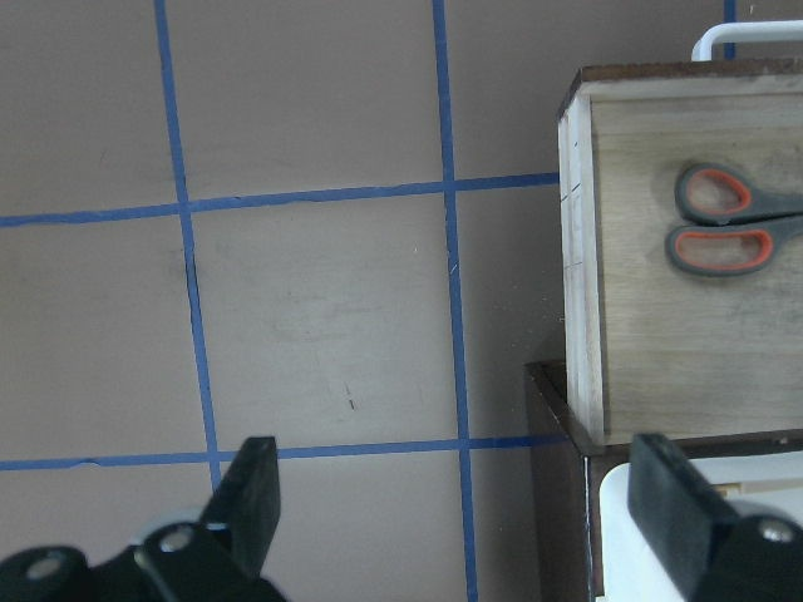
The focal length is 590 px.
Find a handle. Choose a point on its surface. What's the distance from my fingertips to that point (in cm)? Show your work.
Where the fingertips would meet: pixel (453, 442), depth ≈ 15.9 cm
Handle: pixel (729, 250), depth ≈ 39.8 cm
Forward = object depth - fingertip depth = 39.8 - 15.9 = 23.9 cm
Right of the fingertips ≈ 20.5 cm
Down from the fingertips ≈ -7.2 cm
Total distance = √(forward² + right² + down²) = √(23.9² + 20.5² + (-7.2)²) = 32.3 cm
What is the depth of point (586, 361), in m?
0.36
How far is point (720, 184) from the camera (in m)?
0.40
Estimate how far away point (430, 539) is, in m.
0.55
